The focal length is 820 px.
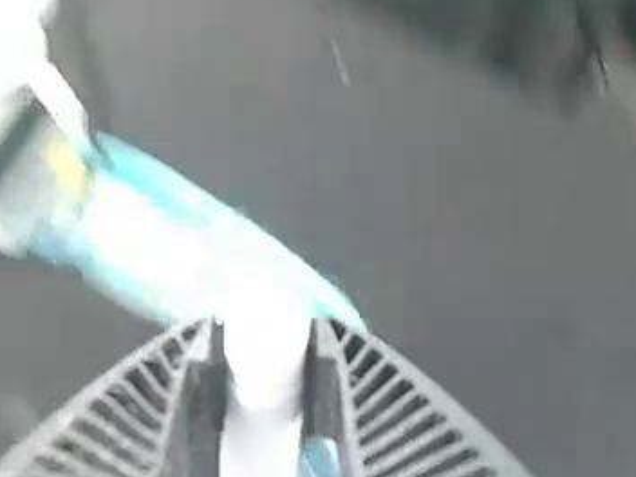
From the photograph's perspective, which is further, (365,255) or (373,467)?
(365,255)

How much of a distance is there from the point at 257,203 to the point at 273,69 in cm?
10.3

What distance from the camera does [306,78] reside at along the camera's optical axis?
1.674 feet

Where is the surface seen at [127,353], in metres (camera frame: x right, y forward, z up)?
(-0.093, 0.402, -0.056)

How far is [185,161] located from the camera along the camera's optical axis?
1.527 ft

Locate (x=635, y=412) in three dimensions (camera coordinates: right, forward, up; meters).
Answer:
(0.155, 0.411, -0.085)

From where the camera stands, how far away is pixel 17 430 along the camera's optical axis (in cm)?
37.6

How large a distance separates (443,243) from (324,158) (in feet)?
0.28

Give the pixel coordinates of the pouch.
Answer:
[192,266]

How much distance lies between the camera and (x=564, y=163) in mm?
493

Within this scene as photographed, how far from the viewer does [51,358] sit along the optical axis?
396mm

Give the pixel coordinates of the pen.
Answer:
(264,421)

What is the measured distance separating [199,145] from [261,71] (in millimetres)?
70

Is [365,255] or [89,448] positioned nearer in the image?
[89,448]

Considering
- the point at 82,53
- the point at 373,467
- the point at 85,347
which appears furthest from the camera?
the point at 82,53

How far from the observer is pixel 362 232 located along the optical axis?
45.2cm

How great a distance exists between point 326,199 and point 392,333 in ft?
0.29

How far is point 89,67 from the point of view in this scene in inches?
19.50

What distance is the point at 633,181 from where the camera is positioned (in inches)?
19.28
